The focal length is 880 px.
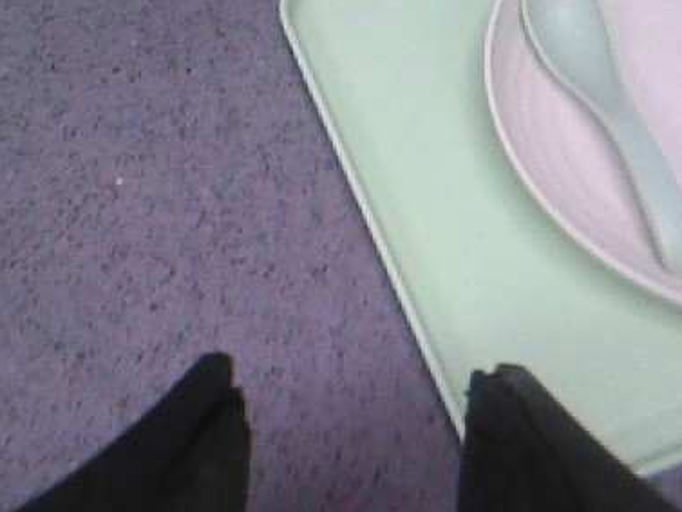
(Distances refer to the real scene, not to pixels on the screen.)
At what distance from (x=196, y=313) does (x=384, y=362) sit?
7.5cm

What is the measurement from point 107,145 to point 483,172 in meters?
0.159

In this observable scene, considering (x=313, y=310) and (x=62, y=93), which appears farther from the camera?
(x=62, y=93)

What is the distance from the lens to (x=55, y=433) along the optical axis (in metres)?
0.326

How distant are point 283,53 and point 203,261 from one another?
4.19 inches

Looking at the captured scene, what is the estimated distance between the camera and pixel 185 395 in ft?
0.345

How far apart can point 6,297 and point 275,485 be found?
0.421ft

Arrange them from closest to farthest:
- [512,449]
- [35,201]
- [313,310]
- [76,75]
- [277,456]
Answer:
1. [512,449]
2. [277,456]
3. [313,310]
4. [35,201]
5. [76,75]

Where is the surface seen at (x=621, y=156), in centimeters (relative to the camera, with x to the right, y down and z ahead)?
(11.7, -4.1, 36.5)

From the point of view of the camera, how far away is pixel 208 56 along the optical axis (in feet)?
1.302

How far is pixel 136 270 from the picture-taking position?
0.352 metres

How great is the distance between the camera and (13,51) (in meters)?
0.401

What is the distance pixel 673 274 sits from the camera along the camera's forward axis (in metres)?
0.330

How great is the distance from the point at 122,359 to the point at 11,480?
0.178 ft

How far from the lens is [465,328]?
335 millimetres

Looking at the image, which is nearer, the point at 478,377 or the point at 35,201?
the point at 478,377

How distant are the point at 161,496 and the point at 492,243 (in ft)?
0.915

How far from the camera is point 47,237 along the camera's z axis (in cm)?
36.0

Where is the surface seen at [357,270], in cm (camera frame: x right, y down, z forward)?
(0.6, 0.6, 34.9)

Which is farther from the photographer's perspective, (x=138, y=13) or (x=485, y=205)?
(x=138, y=13)

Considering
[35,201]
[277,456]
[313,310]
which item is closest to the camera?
[277,456]

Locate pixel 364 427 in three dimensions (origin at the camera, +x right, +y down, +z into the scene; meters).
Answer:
(0.009, 0.062, 0.323)

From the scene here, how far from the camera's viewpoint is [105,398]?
1.084ft
